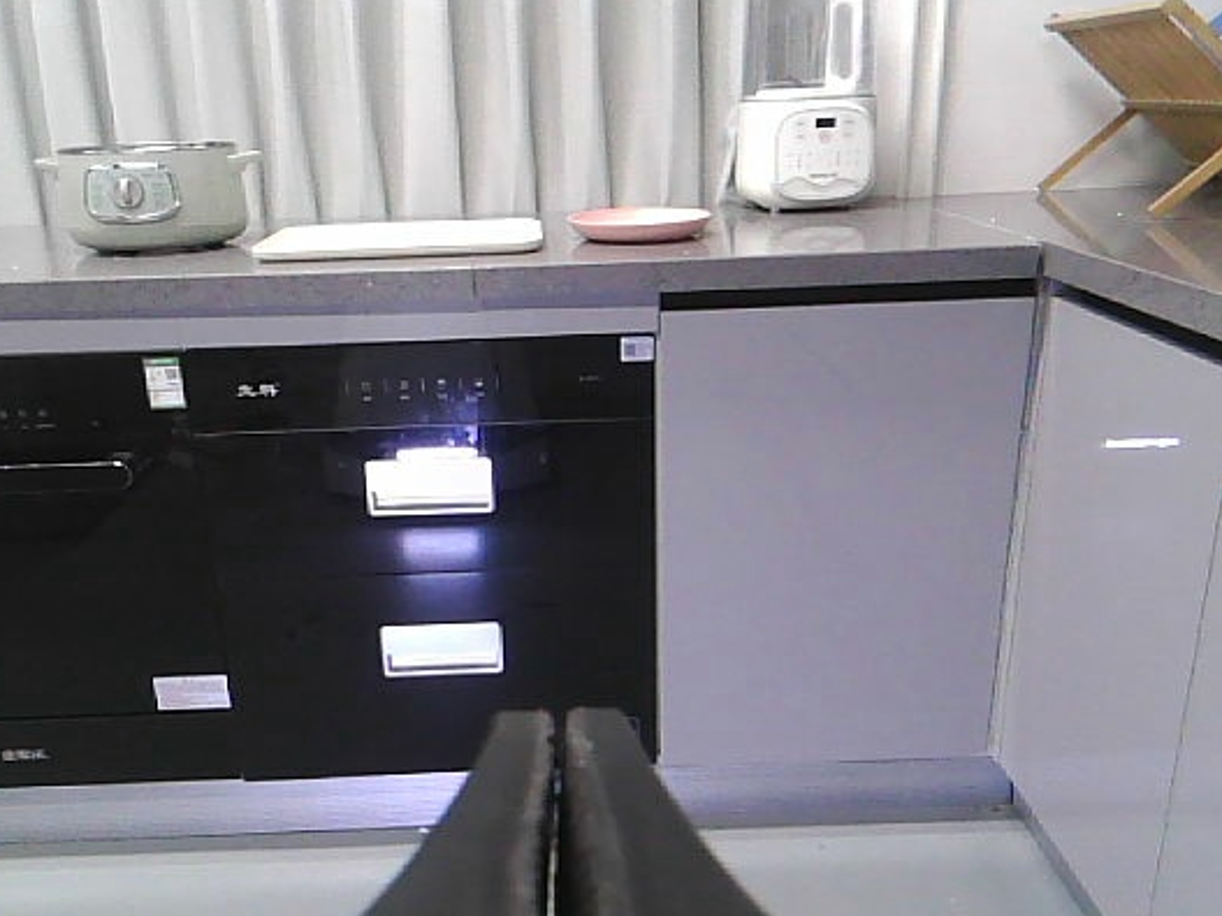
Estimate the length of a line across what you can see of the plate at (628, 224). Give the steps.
Actual size ≈ 17.7 cm
Edge pixels: (573, 224), (703, 224)
Size in pixels = 703 − 573 = 130 px
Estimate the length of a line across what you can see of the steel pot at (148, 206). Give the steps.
Actual size ≈ 13.7 cm
Edge pixels: (148, 142), (148, 249)
Size in pixels = 249 − 142 = 107 px
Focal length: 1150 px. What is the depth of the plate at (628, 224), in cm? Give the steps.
Depth = focal length × actual size / size in pixels = 1150 × 17.7 / 130 = 156.6 cm
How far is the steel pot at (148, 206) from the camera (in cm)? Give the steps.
Depth = focal length × actual size / size in pixels = 1150 × 13.7 / 107 = 147.2 cm
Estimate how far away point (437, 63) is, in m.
1.880
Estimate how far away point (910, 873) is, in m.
1.551
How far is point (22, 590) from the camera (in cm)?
151.9
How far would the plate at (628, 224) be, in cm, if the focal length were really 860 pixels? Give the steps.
Depth = focal length × actual size / size in pixels = 860 × 17.7 / 130 = 117.1 cm
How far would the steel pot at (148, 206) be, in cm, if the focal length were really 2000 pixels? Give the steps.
Depth = focal length × actual size / size in pixels = 2000 × 13.7 / 107 = 256.1 cm
